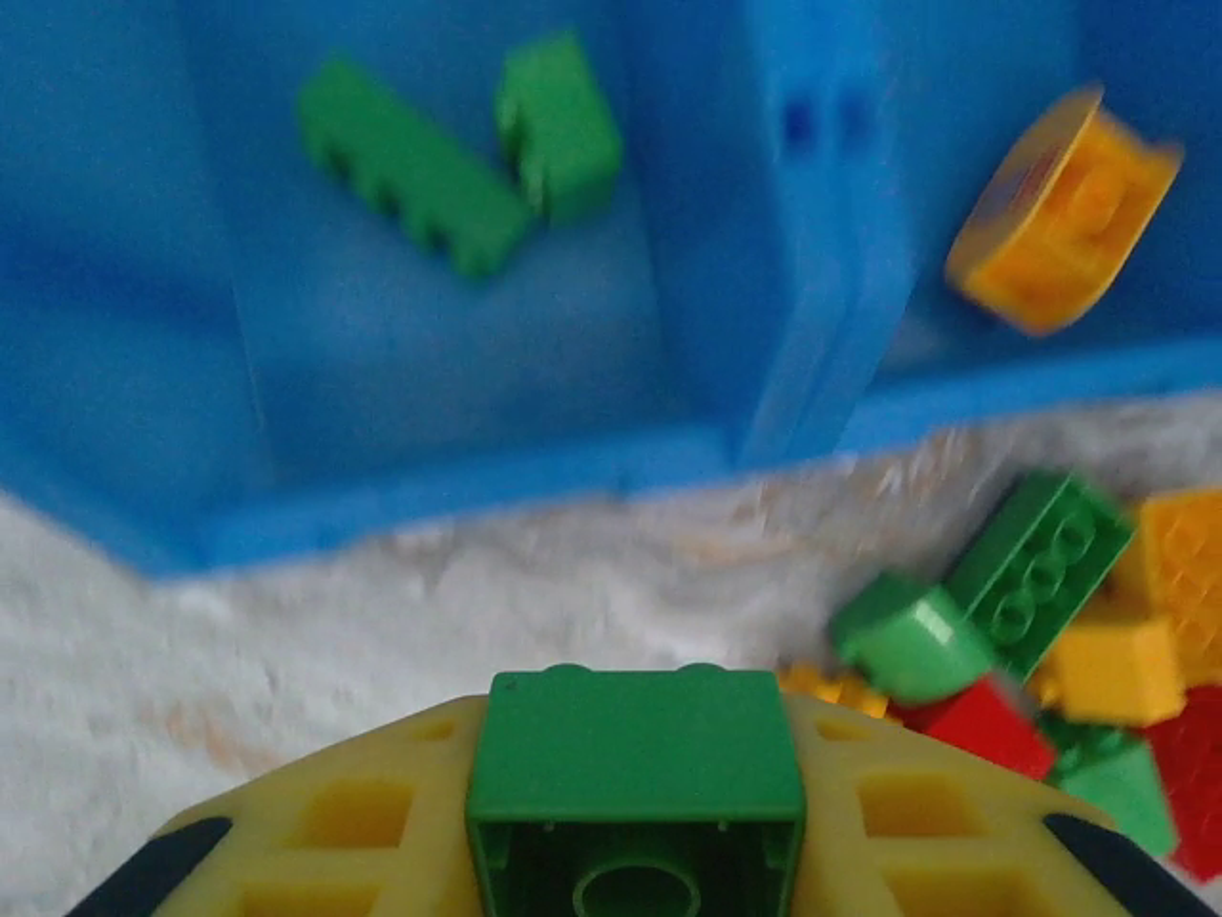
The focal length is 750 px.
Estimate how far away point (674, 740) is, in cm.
6.7
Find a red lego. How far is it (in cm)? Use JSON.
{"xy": [974, 721], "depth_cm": 22.8}
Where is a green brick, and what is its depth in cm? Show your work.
Location: (562, 142)
Edges: (521, 50), (594, 209)
Apparent span = sqrt((594 - 521)^2 + (209 - 50)^2) = 175 px
Real span: about 4.6 cm
Depth = focal length * real span / apparent span = 750 * 4.6 / 175 = 19.7 cm
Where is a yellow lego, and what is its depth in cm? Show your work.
Location: (1054, 228)
Edges: (997, 170), (1128, 252)
Apparent span = sqrt((1128 - 997)^2 + (252 - 170)^2) = 155 px
Real span: about 4.7 cm
Depth = focal length * real span / apparent span = 750 * 4.7 / 155 = 22.7 cm
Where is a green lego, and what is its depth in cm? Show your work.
Location: (413, 172)
Edges: (302, 90), (513, 248)
Apparent span = sqrt((513 - 302)^2 + (248 - 90)^2) = 264 px
Real span: about 7.0 cm
Depth = focal length * real span / apparent span = 750 * 7.0 / 264 = 19.9 cm
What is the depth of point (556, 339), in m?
0.232
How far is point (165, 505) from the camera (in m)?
0.163
